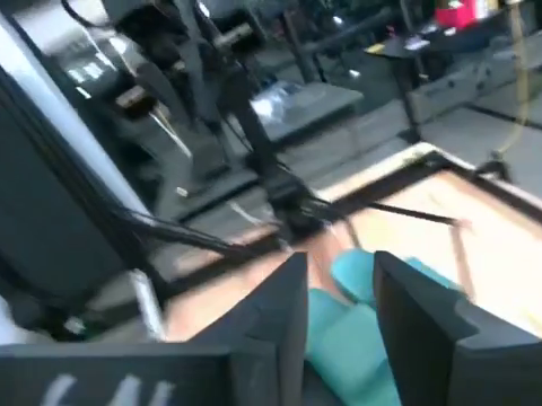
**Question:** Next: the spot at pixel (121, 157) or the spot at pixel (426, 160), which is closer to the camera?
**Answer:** The spot at pixel (426, 160) is nearer the lens.

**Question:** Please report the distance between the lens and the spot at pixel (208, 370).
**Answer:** Somewhere near 3.5 centimetres.

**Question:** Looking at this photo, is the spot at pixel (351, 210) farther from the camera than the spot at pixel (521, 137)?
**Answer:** no

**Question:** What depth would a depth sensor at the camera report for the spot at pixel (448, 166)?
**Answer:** Depth: 82.9 centimetres.

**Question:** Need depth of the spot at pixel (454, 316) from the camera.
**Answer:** 6.3 centimetres from the camera.

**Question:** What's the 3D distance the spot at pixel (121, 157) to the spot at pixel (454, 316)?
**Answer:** It comes to 416.4 centimetres.

